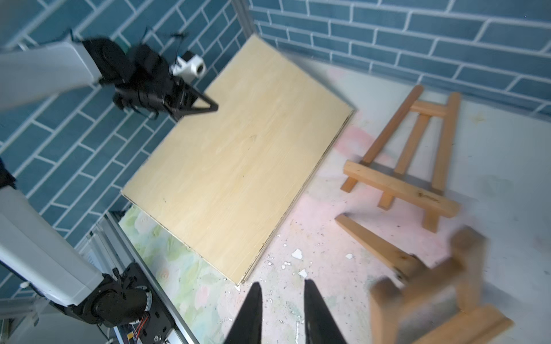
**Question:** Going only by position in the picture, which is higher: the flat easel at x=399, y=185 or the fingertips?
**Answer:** The flat easel at x=399, y=185

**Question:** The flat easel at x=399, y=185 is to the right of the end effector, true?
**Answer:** Yes

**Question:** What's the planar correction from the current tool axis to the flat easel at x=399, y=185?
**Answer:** 21.7 centimeters right, 7.9 centimeters down

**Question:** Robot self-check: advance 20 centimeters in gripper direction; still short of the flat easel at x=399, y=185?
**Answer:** Yes

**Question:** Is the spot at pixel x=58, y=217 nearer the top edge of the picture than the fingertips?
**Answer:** Yes

